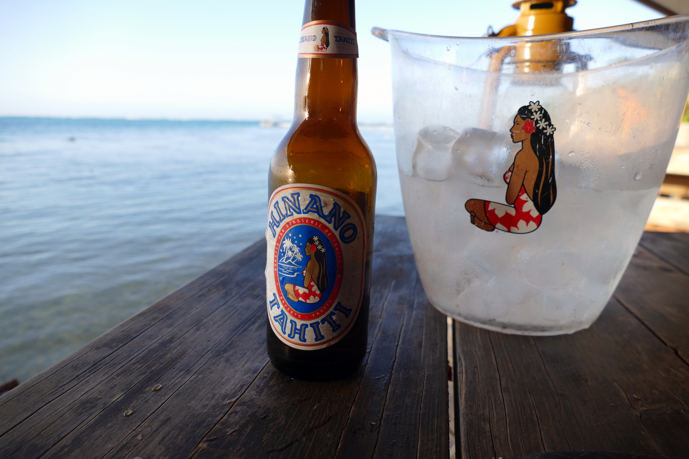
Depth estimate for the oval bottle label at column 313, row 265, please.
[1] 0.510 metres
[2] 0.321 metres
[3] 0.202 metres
2
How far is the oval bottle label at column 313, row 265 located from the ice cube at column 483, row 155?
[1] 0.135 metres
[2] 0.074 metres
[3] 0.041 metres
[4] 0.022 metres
1
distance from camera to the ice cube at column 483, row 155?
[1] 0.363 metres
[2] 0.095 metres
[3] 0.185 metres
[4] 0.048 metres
1
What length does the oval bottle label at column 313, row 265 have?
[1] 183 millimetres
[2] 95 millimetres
2
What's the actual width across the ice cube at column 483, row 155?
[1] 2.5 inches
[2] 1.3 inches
2
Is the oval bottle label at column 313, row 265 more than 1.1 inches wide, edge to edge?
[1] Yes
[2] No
1
